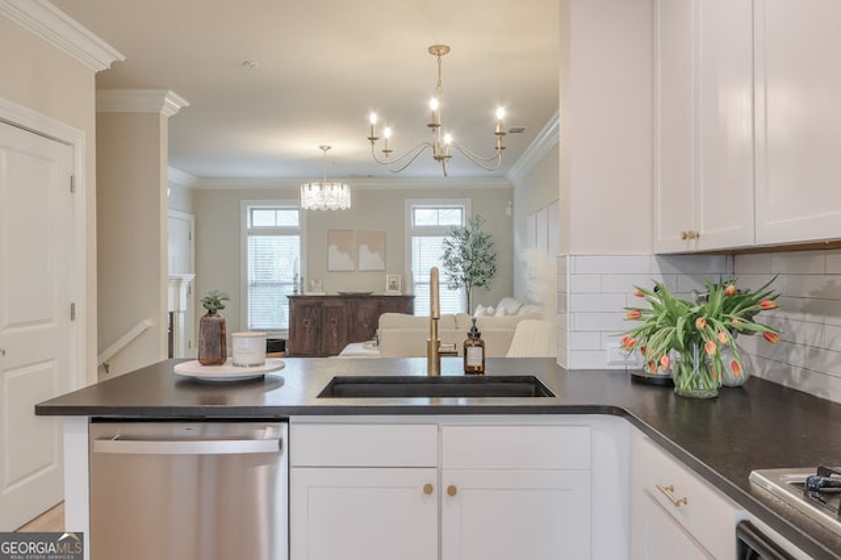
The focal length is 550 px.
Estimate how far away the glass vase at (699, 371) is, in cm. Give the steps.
Edges: (694, 343), (694, 398)
Actual size ≈ 16.8 cm
Apparent size = 398 − 343 = 55 px
Depth = focal length × actual size ÷ apparent size = 550 × 16.8 ÷ 55 = 168.0 cm
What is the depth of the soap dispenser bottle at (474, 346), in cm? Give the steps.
Edges: (474, 317), (474, 374)
Actual size ≈ 21.1 cm
Apparent size = 374 − 317 = 57 px
Depth = focal length × actual size ÷ apparent size = 550 × 21.1 ÷ 57 = 203.6 cm
